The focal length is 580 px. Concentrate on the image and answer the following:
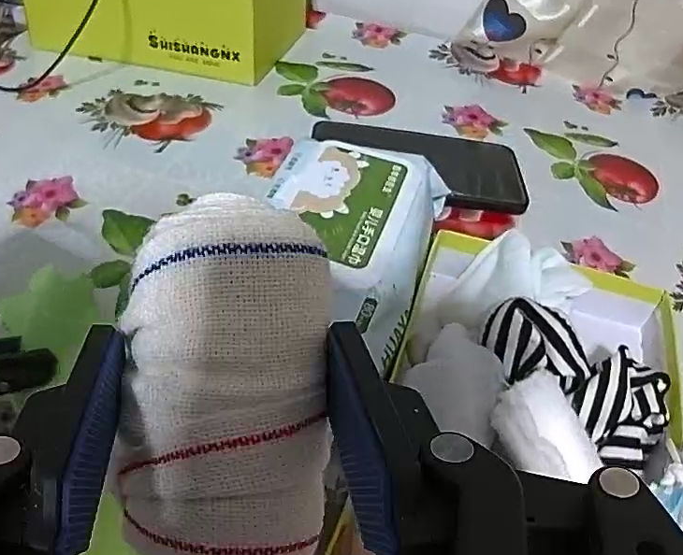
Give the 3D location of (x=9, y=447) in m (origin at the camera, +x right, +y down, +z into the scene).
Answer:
(-0.048, 0.028, 0.074)

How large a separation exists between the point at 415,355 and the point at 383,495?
0.674 ft

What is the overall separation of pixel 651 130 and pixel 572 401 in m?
0.360

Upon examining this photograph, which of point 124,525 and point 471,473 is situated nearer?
point 471,473

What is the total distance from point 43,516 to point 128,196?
0.334 metres

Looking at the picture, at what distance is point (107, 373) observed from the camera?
0.101m

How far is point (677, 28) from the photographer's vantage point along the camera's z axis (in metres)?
0.436

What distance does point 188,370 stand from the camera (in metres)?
0.104

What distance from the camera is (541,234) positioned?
1.276 ft

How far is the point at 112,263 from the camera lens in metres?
0.329

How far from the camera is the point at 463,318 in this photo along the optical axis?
0.299 m

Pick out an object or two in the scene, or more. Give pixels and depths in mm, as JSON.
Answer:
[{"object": "flowery table", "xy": [642, 117], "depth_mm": 511}, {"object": "wipes pack", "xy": [352, 201], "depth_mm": 286}]

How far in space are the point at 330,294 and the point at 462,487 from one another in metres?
0.056

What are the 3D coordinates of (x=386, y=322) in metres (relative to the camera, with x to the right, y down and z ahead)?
(0.021, 0.021, 0.261)

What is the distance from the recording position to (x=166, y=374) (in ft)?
0.344

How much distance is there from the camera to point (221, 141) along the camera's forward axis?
1.393 ft

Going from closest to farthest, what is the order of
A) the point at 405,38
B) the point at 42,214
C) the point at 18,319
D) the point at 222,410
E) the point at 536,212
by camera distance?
the point at 222,410, the point at 18,319, the point at 42,214, the point at 536,212, the point at 405,38

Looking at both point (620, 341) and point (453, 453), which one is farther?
point (620, 341)
